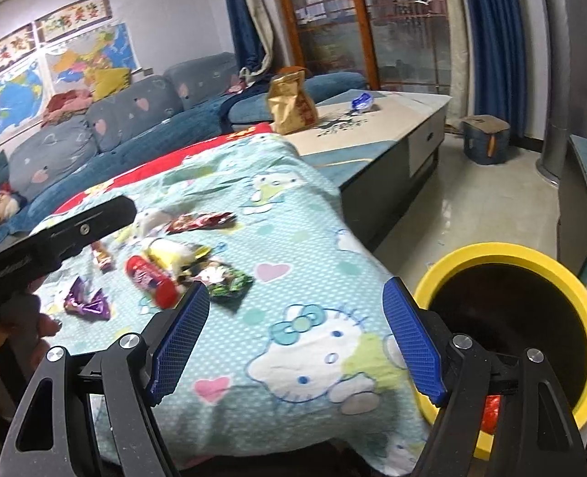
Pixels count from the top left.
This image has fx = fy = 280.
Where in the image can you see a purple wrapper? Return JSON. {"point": [95, 307]}
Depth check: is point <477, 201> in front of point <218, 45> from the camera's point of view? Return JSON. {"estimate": true}
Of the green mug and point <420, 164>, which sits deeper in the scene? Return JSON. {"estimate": null}
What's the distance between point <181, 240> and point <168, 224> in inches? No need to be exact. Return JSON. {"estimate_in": 3}
